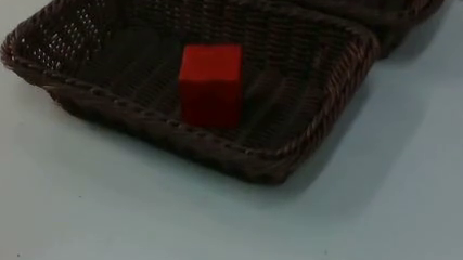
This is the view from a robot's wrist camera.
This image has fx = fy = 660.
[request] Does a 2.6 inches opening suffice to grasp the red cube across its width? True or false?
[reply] true
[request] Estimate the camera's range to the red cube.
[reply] I'd estimate 21.3 inches.
